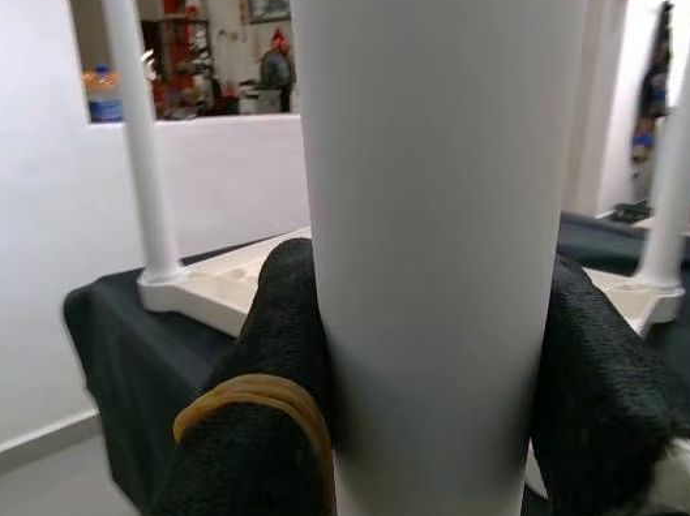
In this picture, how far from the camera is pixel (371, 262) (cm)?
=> Approximately 6.2 cm.
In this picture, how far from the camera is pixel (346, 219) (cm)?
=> Approximately 6.3 cm.
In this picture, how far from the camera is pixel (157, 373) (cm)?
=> Approximately 53.5 cm.
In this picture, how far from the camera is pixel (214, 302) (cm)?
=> Approximately 56.4 cm.
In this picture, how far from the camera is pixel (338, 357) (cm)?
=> Approximately 7.0 cm.
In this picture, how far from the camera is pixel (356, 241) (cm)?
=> Approximately 6.2 cm.
